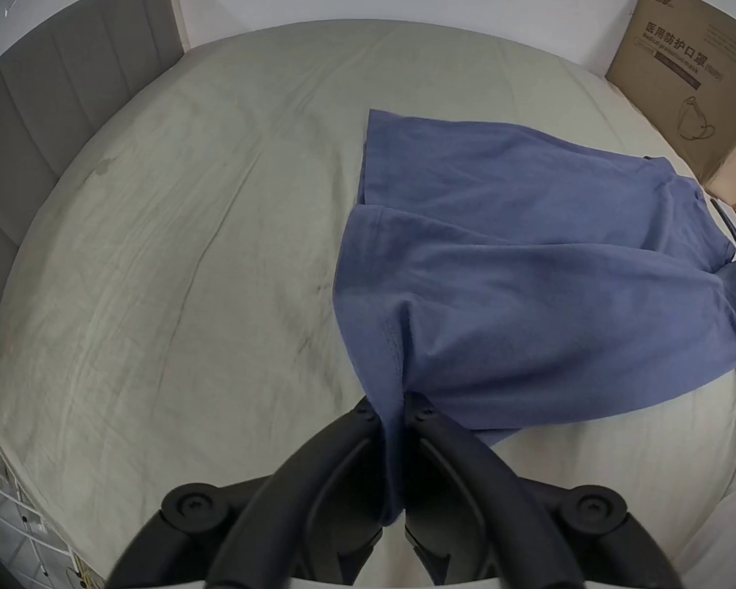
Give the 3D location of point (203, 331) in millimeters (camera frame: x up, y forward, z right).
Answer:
(-27, 173, -115)

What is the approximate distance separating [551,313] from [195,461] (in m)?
0.255

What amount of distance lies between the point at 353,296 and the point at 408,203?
9.2 cm

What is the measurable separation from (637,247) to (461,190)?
20.6 centimetres

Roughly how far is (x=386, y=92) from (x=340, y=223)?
0.764 feet

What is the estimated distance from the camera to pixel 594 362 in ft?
0.479

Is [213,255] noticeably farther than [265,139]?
No

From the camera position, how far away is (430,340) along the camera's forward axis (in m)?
0.144

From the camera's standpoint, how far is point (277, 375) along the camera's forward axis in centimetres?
16.2

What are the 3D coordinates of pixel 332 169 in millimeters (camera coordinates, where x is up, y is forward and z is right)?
(111, 231, -34)

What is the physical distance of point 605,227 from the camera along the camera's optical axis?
20.5 cm

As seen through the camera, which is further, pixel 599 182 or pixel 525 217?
pixel 599 182

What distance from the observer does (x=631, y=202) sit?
225 mm

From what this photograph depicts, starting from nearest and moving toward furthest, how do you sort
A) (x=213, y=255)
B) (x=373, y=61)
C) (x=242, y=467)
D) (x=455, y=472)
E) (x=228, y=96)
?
(x=455, y=472) → (x=242, y=467) → (x=213, y=255) → (x=228, y=96) → (x=373, y=61)

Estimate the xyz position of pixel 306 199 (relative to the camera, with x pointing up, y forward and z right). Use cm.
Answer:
(7.7, 21.7, -5.1)

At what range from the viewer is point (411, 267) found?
182 mm

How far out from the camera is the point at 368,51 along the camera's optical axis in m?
0.383

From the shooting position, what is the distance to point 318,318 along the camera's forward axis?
0.176 metres

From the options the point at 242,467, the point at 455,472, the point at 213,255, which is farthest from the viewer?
the point at 213,255

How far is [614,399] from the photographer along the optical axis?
0.135m

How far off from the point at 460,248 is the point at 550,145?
9.25 inches

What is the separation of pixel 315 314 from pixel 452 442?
12.4cm

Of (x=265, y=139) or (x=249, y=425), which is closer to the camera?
(x=249, y=425)
